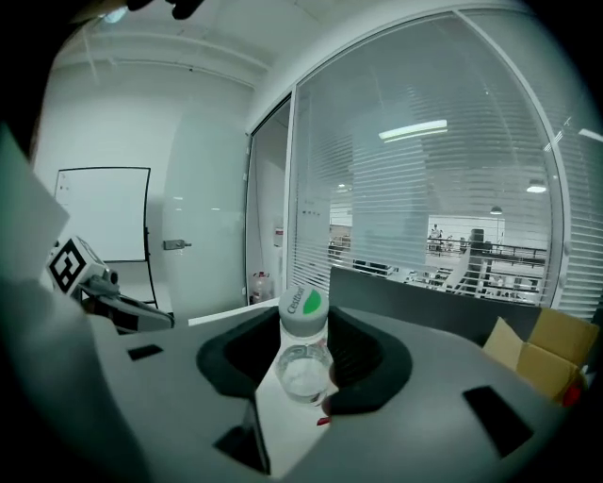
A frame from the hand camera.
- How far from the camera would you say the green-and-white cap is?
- about 0.095 m
